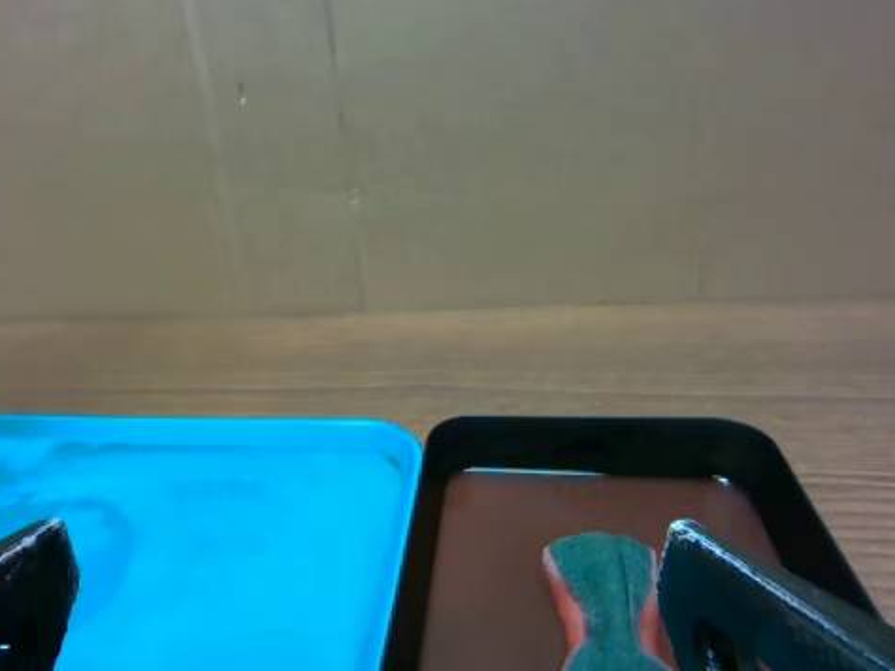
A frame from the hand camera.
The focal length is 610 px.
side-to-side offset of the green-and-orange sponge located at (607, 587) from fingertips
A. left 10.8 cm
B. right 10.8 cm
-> B
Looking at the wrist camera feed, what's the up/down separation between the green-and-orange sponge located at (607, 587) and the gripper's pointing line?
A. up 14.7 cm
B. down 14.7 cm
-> B
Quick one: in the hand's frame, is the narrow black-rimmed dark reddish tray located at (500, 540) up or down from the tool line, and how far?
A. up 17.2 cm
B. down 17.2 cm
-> B
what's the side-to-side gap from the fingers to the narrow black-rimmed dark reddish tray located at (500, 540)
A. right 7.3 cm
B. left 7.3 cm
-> A
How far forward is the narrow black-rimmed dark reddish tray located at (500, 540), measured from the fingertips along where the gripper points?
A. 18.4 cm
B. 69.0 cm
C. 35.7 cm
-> A
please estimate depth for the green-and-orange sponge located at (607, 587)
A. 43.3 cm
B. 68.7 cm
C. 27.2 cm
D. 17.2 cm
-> C
